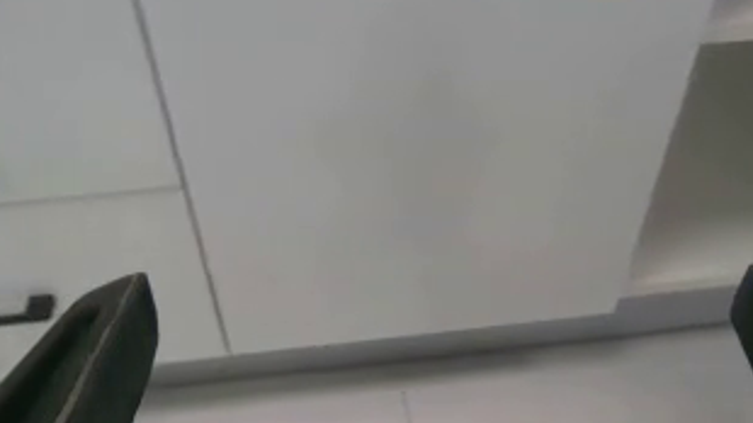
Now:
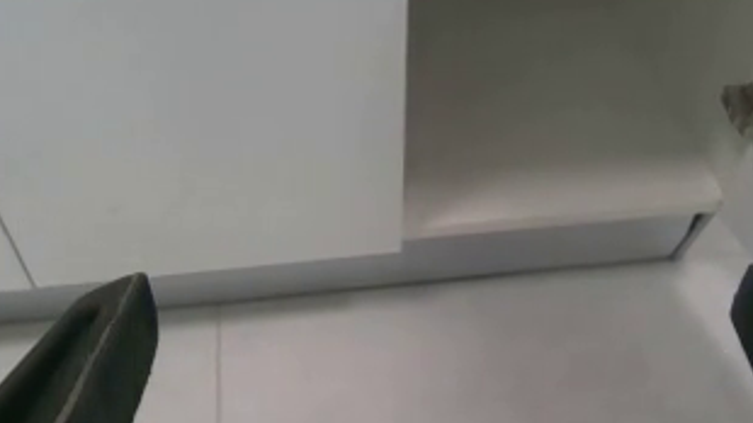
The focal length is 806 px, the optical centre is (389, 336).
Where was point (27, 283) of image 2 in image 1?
[224, 350]
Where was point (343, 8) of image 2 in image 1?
[628, 69]
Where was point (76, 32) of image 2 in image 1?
[345, 99]
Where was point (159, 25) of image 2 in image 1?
[433, 90]
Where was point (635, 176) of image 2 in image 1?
out of view
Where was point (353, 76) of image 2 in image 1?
[618, 138]
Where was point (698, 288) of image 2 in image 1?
out of view
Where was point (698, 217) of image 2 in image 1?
out of view
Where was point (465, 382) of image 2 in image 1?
out of view
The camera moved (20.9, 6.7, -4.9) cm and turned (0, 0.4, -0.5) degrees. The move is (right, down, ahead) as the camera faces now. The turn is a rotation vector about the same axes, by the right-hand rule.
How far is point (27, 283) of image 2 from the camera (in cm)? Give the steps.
Same point in image 1: (224, 350)
Lens distortion: small
With the camera's turn undone = (224, 350) rotated by (0, -0.4, 0.5) degrees = (218, 349)
Parallax in x = 218 - 27 = 191 px
Pixels from centre = 218 - 389 = -171 px
Depth = (focal length * move right - pixels from centre * move ahead) / parallax = (806 * 20.9 - (-171) * (-4.9)) / 191 = (16845.4 - 837.9) / 191 = 16007.5 / 191 = 83.8 cm
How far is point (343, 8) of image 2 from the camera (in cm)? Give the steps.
Same point in image 1: (628, 69)
Lens distortion: small
With the camera's turn undone = (628, 69) rotated by (0, -0.4, 0.5) degrees = (624, 72)
Parallax in x = 624 - 343 = 281 px
Pixels from centre = 624 - 389 = 235 px
Depth = (focal length * move right - pixels from centre * move ahead) / parallax = (806 * 20.9 - 235 * (-4.9)) / 281 = (16845.4 - (-1151.5)) / 281 = 17996.9 / 281 = 64.0 cm
